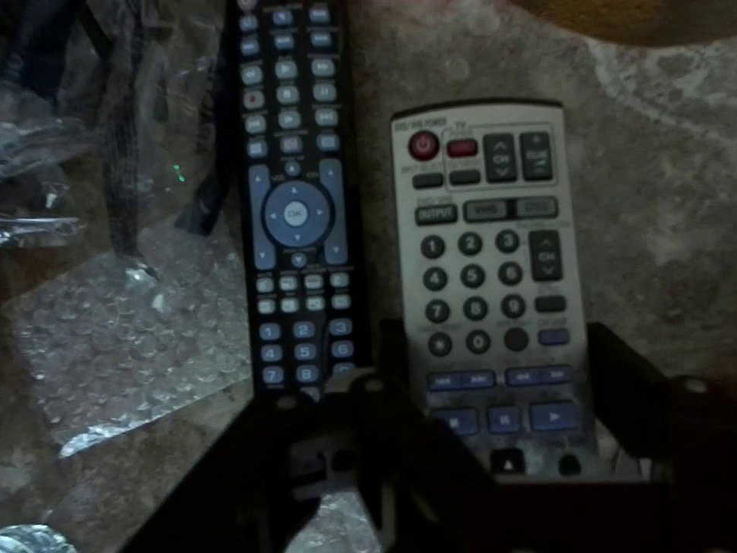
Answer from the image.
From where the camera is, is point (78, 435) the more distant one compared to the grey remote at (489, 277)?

Yes

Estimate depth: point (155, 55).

Its depth is about 22.9 centimetres.

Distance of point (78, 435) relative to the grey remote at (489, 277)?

23.5 centimetres or so.

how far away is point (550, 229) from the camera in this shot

Approximately 15.1 centimetres.

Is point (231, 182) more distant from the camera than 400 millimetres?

No

